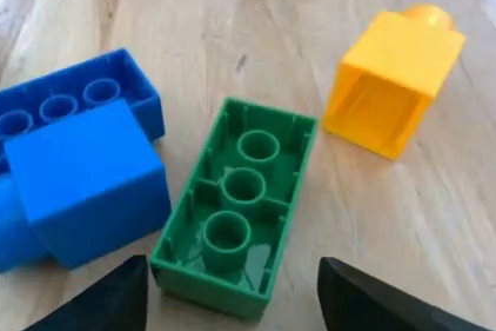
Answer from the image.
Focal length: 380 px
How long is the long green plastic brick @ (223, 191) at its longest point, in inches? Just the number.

2.5

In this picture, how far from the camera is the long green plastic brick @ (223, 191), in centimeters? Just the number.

10.6

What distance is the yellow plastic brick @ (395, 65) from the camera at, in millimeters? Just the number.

120

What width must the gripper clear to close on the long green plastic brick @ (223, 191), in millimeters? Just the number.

30

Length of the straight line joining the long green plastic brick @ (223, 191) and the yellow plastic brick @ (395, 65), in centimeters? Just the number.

7.0

